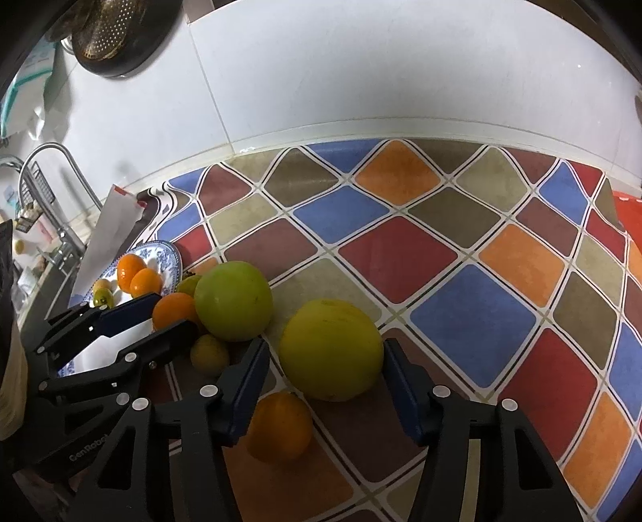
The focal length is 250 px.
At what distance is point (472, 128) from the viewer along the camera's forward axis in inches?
8.19

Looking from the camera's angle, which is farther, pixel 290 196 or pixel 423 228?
pixel 290 196

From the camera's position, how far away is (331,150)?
0.241 meters

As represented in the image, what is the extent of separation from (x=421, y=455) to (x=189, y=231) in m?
0.311

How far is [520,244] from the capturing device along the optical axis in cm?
16.2

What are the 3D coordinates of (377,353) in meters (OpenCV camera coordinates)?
(0.023, 0.034, 0.104)

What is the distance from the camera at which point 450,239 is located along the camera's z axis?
180 mm

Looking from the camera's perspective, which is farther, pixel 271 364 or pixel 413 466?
pixel 271 364

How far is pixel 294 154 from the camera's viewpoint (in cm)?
25.0

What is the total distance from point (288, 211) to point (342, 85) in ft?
0.500

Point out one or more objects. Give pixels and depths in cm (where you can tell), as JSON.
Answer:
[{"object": "faucet", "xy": [84, 178]}, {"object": "small yellow fruit", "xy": [209, 355], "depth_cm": 13.2}, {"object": "white tiled wall", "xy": [361, 80], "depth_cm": 19.9}, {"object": "large yellow fruit", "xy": [331, 353], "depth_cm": 9.7}, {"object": "chequered counter mat", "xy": [474, 313], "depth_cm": 13.7}, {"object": "small orange", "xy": [281, 426], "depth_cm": 9.3}]

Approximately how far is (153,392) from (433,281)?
0.222 m

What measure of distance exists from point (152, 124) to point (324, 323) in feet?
1.246

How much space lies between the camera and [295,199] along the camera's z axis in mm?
255

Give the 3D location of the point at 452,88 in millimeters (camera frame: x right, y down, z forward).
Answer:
(137, -201, 181)

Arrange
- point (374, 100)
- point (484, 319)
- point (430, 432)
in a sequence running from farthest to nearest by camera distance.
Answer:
point (374, 100), point (484, 319), point (430, 432)

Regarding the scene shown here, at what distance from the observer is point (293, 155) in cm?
25.1

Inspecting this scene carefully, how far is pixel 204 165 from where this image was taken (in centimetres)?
28.5
